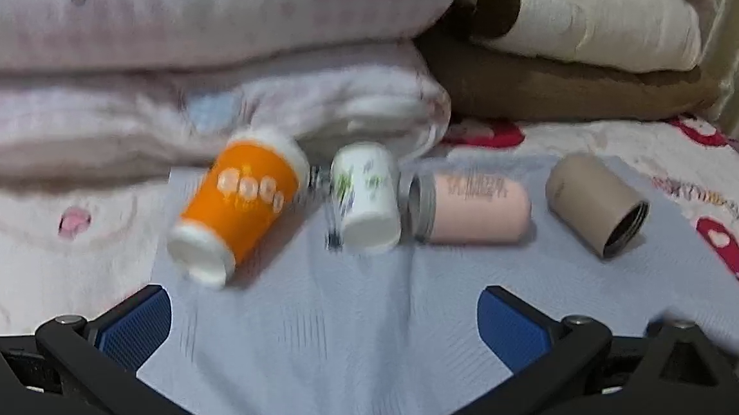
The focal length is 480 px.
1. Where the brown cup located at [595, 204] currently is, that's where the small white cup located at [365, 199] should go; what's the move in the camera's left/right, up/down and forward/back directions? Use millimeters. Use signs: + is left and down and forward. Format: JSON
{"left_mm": -236, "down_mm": 8, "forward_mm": 7}
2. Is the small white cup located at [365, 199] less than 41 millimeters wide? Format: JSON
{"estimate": false}
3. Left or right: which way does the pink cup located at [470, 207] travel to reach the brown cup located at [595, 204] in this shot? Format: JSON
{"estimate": "right"}
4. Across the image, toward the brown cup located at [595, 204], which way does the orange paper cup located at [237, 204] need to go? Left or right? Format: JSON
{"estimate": "right"}
